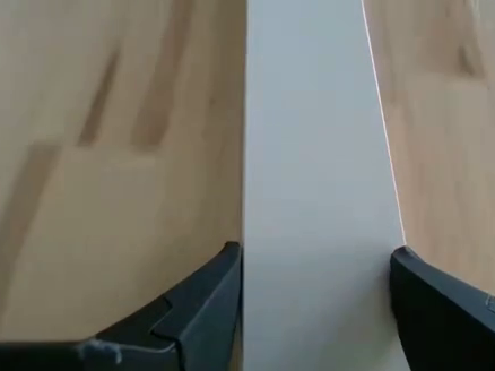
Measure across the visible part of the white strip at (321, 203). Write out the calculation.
True size ~ 4.2 cm
Edges: (244, 203), (396, 203)
Size in the image = 396 - 244 = 152 px
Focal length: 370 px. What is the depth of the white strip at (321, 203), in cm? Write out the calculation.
Distance from the camera = focal length * true size / size in the image = 370 * 4.2 / 152 = 10.2 cm
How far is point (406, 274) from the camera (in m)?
0.09
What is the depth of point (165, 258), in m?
0.10
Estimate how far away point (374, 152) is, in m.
0.11
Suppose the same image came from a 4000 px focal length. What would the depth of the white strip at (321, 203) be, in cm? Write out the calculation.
Distance from the camera = focal length * true size / size in the image = 4000 * 4.2 / 152 = 110.5 cm
